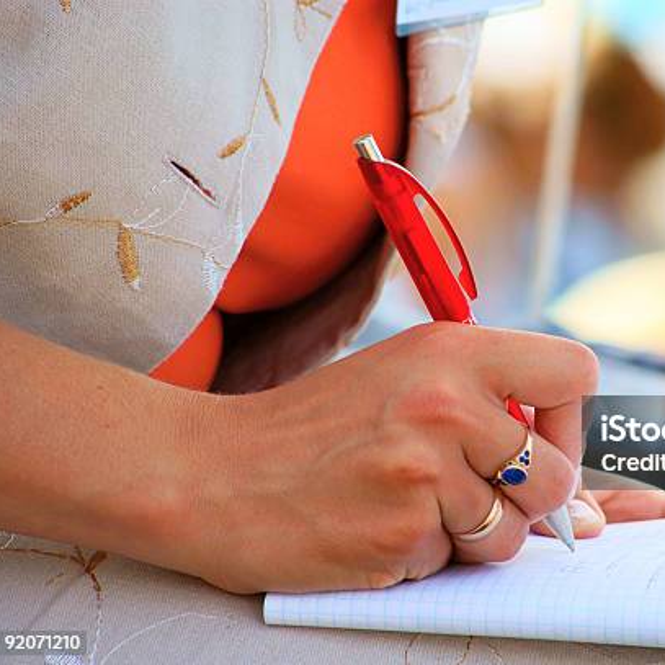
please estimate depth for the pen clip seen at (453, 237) roughly 47.7 cm
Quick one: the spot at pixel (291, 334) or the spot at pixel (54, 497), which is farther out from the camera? the spot at pixel (291, 334)
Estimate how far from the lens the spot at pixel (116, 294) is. roughly 47.1 cm
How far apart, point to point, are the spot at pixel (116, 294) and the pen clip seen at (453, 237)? roughly 9.6 cm
